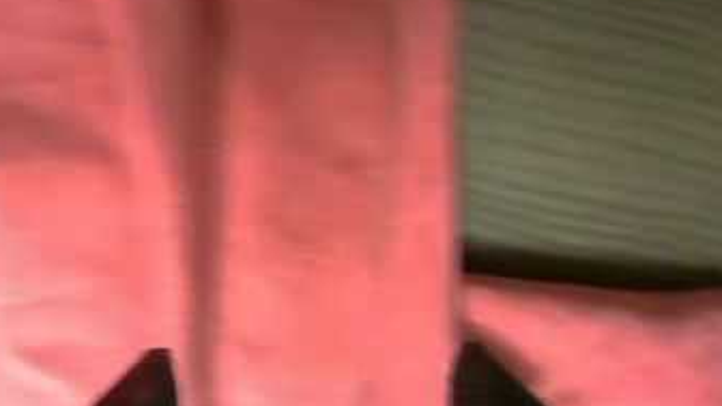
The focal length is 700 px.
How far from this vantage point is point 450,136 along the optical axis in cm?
17.3

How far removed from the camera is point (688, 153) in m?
0.191

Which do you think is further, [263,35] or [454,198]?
[454,198]

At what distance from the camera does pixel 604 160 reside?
187 millimetres

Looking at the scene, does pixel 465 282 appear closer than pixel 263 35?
No

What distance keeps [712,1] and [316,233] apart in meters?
0.115

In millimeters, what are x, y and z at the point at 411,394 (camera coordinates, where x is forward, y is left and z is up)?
(184, -12, -48)

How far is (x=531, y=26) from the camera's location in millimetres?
171

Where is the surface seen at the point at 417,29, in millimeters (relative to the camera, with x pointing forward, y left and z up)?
(160, -13, 40)

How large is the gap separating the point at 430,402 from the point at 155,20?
0.117 m

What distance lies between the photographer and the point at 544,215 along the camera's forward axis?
19.0cm

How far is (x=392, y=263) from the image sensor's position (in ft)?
0.571

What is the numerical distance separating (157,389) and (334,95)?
0.091 m

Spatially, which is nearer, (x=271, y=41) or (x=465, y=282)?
(x=271, y=41)

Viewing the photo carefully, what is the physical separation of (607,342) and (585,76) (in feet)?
0.229

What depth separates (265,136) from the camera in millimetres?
157

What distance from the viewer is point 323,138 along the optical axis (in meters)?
0.160

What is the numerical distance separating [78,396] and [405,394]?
0.080 meters

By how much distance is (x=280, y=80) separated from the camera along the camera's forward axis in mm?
155

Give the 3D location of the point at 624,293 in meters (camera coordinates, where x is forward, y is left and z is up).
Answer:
(0.194, -0.070, -0.024)

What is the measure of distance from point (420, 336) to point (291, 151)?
0.059 meters
